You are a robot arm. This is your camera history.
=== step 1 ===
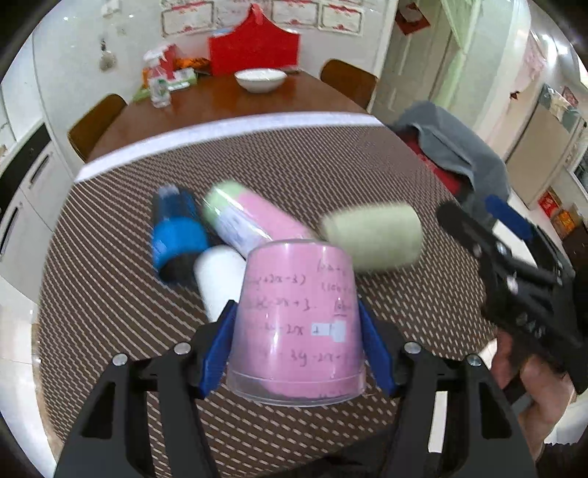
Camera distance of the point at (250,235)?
218 mm
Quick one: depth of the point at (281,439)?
159 mm
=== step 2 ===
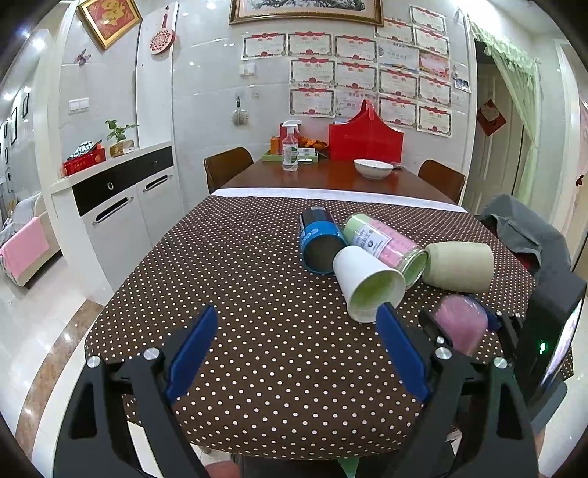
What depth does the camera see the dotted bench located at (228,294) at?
295 mm
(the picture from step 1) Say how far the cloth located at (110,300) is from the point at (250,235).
214 mm
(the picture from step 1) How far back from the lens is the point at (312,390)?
68 mm
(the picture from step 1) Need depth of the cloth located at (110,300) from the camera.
214 mm
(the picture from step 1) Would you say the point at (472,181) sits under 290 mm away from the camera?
No
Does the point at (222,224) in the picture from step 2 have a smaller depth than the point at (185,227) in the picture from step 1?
No
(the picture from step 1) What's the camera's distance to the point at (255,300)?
85 mm
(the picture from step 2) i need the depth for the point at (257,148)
1356 mm
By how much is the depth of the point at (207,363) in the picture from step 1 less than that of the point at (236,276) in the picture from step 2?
259 mm
